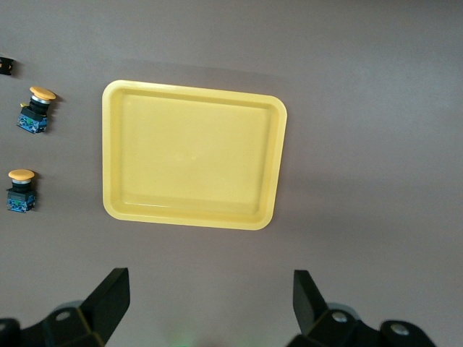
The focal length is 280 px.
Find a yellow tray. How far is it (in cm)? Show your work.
Location: (108, 159)
Opposite edges: (102, 148), (280, 164)
Apparent size = √((280 − 102)² + (164 − 148)²) = 179 px
True size ≈ 33.4 cm
Depth = focal length × true size / apparent size = 280 × 33.4 / 179 = 52.2 cm
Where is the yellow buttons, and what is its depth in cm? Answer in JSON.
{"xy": [19, 189], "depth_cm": 52.8}
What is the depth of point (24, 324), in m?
0.63
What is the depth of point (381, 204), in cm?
59.1
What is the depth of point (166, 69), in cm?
51.2
